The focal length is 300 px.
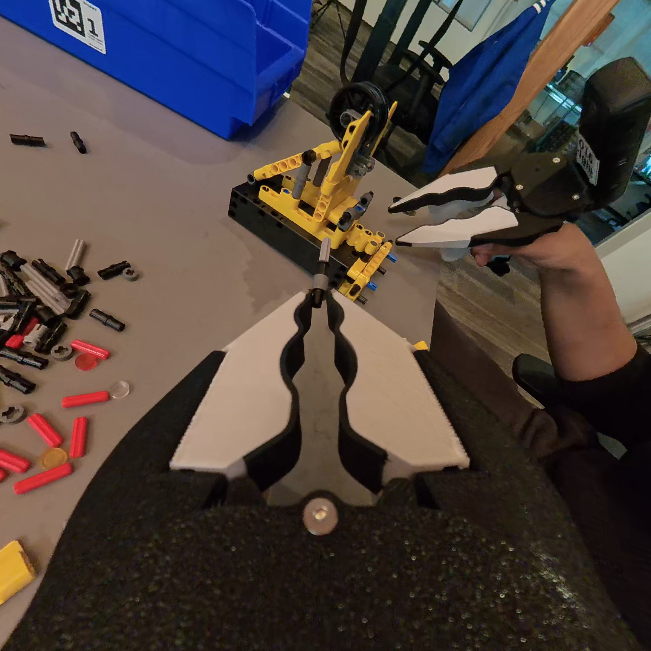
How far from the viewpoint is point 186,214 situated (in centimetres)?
22.1

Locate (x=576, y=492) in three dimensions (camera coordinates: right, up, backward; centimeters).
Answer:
(23.9, -15.9, -29.5)

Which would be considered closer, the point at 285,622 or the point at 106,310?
the point at 285,622

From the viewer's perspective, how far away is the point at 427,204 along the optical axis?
30.6 centimetres

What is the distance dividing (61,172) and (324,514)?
256mm

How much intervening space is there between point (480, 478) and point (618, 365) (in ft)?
1.464

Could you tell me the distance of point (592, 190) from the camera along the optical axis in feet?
0.855

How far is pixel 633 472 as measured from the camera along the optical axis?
0.287 meters

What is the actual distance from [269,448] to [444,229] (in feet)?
0.889

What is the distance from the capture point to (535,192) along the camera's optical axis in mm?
271

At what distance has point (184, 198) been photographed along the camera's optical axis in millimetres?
228

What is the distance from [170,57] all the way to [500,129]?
256.7 cm

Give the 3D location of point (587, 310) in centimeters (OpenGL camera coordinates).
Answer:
(29.8, 1.7, -35.1)

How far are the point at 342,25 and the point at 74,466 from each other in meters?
5.876

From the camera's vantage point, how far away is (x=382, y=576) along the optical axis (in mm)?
45

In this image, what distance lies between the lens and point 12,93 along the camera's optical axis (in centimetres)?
20.9

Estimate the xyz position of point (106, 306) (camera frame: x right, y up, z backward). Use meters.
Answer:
(-0.118, 0.010, -0.161)

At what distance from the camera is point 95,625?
4.0 cm

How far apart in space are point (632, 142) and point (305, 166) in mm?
233

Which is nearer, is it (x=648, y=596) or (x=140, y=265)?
(x=140, y=265)

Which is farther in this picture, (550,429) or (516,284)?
(516,284)

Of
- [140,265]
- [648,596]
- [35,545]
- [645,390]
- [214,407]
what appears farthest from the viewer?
[645,390]

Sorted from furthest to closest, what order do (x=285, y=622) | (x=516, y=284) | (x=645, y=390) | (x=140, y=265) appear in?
(x=516, y=284) → (x=645, y=390) → (x=140, y=265) → (x=285, y=622)
